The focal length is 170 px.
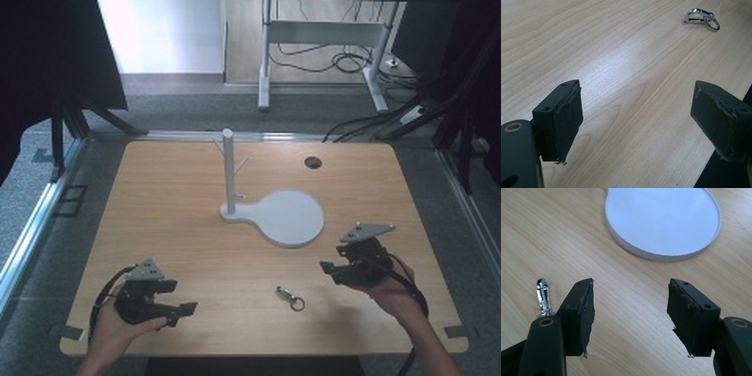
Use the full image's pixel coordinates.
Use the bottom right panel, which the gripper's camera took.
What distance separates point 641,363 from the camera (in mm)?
178

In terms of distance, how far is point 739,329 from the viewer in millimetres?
64

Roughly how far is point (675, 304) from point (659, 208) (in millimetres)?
205

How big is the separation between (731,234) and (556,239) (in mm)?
253

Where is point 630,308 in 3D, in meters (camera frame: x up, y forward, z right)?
(-0.032, 0.201, 0.005)

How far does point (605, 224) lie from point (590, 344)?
16.7 cm

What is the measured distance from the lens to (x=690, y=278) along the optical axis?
0.22 m

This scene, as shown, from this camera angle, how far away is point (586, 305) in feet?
0.26

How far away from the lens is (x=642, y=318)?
198mm

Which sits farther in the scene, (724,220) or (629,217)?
(724,220)

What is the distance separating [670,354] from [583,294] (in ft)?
0.47

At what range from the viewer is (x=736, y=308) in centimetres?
21.3

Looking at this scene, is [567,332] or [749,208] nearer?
[567,332]

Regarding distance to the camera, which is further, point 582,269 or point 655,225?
point 655,225

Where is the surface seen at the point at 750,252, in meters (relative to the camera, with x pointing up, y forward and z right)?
(0.041, 0.249, 0.174)

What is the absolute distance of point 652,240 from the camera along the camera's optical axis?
0.747 ft

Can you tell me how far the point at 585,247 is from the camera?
0.23 metres
